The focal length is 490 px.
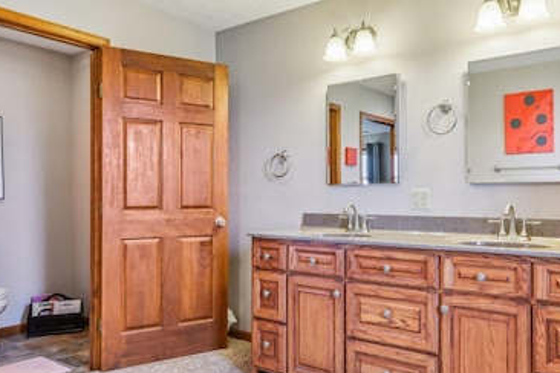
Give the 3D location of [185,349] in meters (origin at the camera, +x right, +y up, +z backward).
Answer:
(-0.61, -1.09, -3.32)

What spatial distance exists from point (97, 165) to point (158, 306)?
971mm

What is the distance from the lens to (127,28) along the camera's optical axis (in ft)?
11.1

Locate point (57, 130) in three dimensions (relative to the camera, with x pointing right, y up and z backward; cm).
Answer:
(-187, 47, -440)

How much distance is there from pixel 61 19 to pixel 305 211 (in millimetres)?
1875

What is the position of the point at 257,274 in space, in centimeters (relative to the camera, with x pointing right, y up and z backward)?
(-12, -51, -281)

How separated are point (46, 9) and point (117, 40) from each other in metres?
0.46

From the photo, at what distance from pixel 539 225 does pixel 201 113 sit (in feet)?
7.42

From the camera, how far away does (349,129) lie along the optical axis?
3.07 metres

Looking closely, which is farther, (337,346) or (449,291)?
(337,346)

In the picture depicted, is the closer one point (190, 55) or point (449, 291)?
point (449, 291)

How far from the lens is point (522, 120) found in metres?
2.33

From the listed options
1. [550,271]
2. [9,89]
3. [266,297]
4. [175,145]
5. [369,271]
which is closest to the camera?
[550,271]

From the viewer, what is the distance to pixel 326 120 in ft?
10.5

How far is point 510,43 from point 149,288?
258 centimetres

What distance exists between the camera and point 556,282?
1728 mm

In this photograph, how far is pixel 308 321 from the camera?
8.37ft

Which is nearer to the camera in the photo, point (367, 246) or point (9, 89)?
point (367, 246)

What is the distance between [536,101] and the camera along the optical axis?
2.28 metres

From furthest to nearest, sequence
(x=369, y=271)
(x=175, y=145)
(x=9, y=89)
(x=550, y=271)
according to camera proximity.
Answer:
1. (x=9, y=89)
2. (x=175, y=145)
3. (x=369, y=271)
4. (x=550, y=271)

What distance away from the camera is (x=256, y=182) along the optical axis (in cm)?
364

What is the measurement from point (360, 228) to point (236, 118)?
142 cm

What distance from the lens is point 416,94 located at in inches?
108
